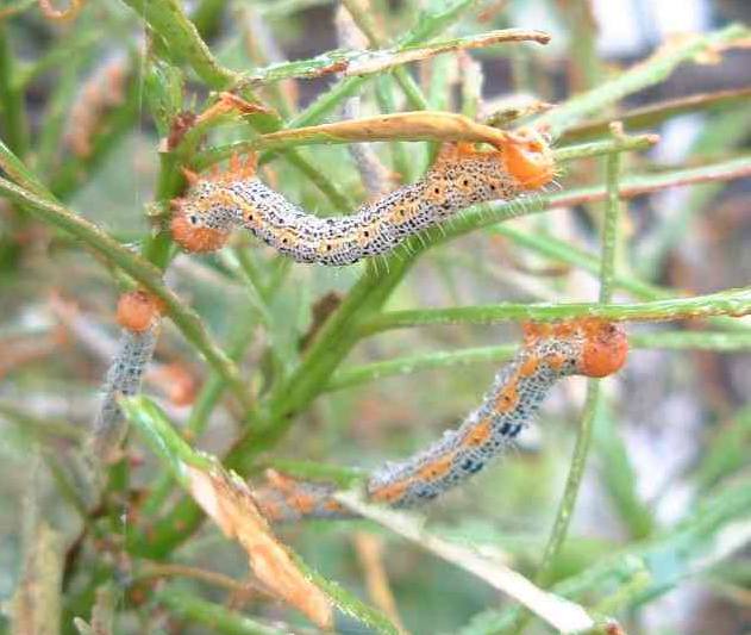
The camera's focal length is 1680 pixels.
Query: depth of the point at (330, 257)
Result: 9.7 centimeters or so.
Query: I need to know: is the caterpillar seen at (370, 219) over 5.5 centimeters from the camera?
Result: Yes.
Query: Tell me how far into the scene the chewed leaf seen at (257, 540) sits, measured from the camera.
Result: Depth: 8.3 centimeters.
Query: How far is the point at (470, 458) from where the picture was taken?
Result: I'd say 10.7 centimeters.
